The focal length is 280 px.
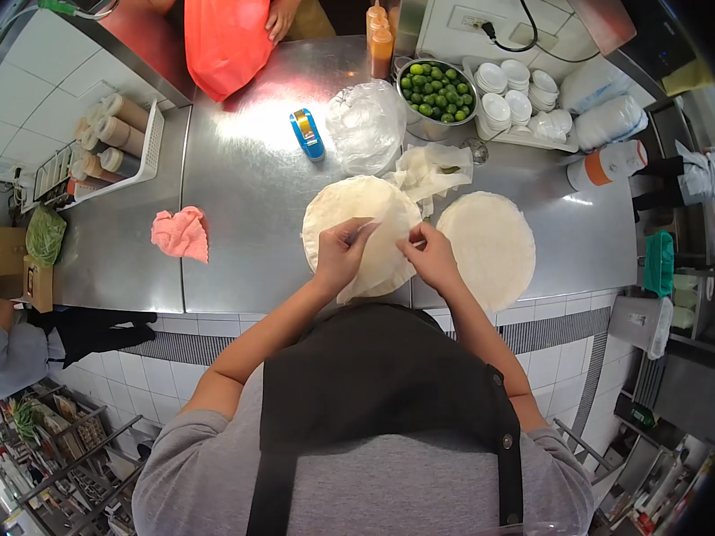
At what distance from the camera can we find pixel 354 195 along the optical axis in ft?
1.869

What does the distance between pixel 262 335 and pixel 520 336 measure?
189.4cm

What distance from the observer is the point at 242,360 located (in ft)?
1.136

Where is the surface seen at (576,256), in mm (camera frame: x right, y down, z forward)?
(609, -32, 581)

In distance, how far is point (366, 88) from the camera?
534mm

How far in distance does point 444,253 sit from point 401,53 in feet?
1.630

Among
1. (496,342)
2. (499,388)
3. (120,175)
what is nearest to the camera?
(499,388)

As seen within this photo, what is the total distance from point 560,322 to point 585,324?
0.229 metres

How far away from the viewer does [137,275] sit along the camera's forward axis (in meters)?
0.594

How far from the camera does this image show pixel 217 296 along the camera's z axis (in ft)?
1.911

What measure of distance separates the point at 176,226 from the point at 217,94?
0.356 meters

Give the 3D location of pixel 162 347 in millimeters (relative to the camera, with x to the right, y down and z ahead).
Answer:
(-1378, 574, 1533)

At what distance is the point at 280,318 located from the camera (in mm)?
380

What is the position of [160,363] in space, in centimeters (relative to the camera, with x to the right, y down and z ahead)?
(-142.7, 70.6, 153.6)

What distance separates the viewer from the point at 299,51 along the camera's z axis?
57.2 centimetres

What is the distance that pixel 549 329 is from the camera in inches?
67.18

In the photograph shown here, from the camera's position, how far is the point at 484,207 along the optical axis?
55.3 cm

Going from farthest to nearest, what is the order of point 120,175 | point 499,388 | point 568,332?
point 568,332 > point 120,175 > point 499,388

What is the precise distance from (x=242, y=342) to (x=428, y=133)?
1.864ft

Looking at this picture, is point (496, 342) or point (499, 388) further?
point (496, 342)

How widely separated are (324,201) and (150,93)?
61.2 centimetres

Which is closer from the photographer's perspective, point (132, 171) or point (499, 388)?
point (499, 388)

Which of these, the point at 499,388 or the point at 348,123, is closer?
the point at 499,388
